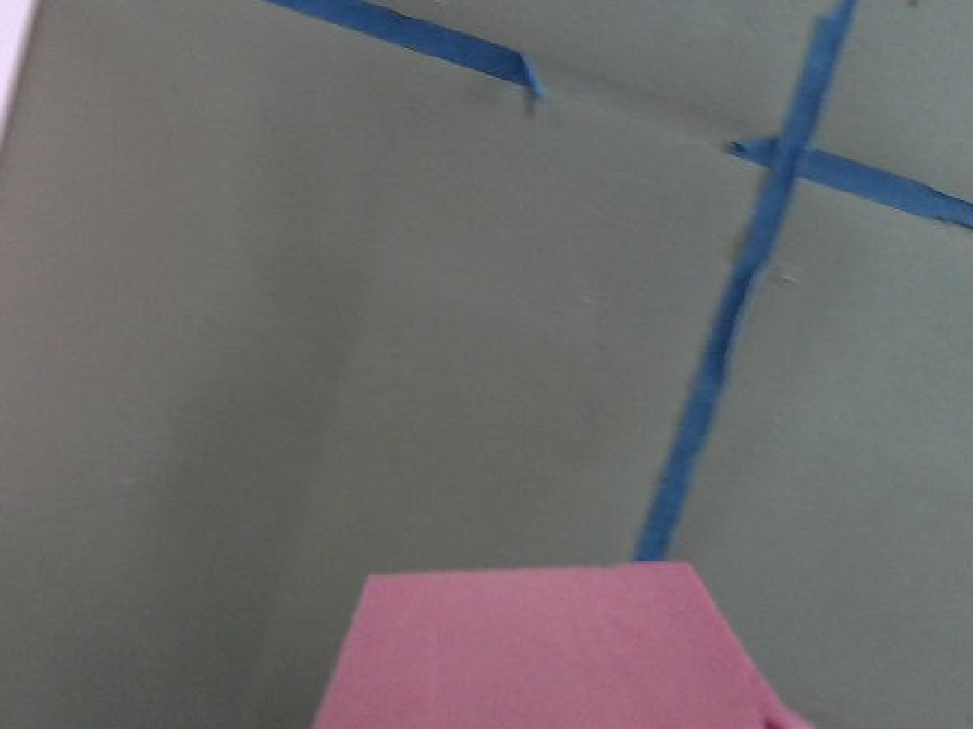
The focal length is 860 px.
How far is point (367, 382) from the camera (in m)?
0.289
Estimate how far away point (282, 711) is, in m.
0.296
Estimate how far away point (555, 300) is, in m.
0.283
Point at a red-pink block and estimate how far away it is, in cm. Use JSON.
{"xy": [565, 657], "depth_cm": 12.2}
